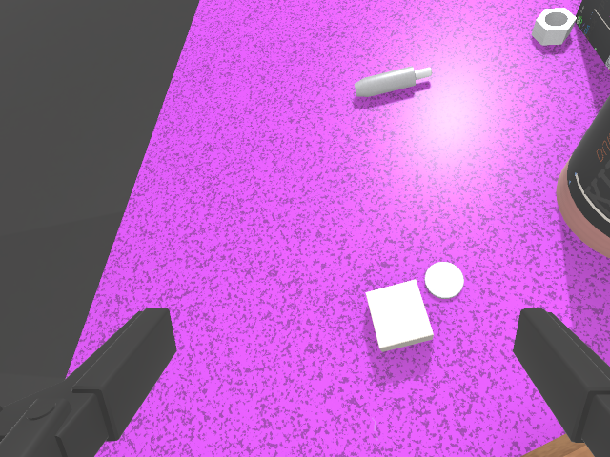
How much distance lies between the nut at column 551, row 32 and the spot at column 460, row 165, point to point? Tell me briefly.
=> Approximately 0.102 meters.
distance camera the nut at column 551, row 32
Tell me briefly.
=> 0.202 meters.
What's the distance from my viewpoint to the block at column 398, row 316? Tell me briefly.
=> That's 0.154 meters.
